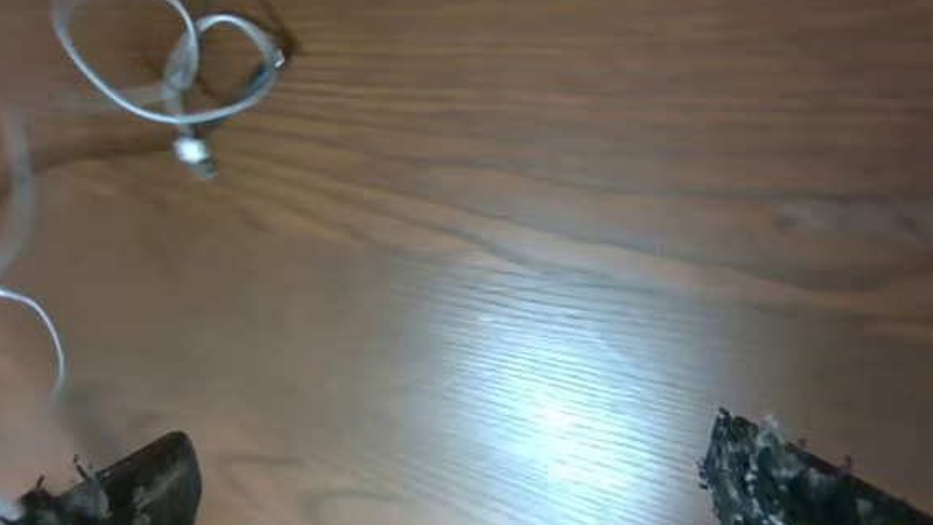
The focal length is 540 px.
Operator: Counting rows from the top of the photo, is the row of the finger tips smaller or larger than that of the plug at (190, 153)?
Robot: larger
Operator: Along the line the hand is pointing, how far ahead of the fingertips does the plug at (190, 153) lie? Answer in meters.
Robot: 0.293
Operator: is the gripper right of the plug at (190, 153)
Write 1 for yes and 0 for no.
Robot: 1
